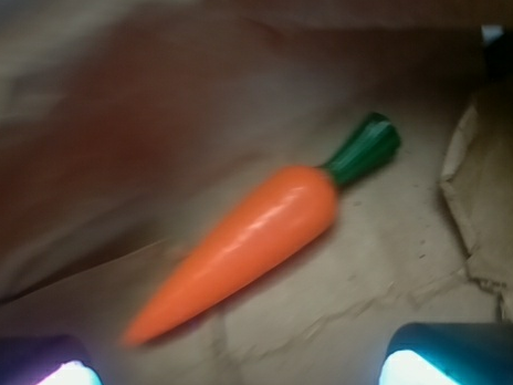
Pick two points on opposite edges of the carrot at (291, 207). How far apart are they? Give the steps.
True size: about 13.1 cm
Opposite edges: (125, 333), (395, 130)
Size in pixels = sqrt((395 - 125)^2 + (333 - 130)^2) = 338 px
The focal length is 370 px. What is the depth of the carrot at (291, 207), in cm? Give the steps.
Distance from the camera = focal length * true size / size in pixels = 370 * 13.1 / 338 = 14.3 cm
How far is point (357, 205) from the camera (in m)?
0.149
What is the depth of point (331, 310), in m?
0.144
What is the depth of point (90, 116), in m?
0.125
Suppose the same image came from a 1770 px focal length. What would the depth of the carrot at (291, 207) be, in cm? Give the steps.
Distance from the camera = focal length * true size / size in pixels = 1770 * 13.1 / 338 = 68.6 cm
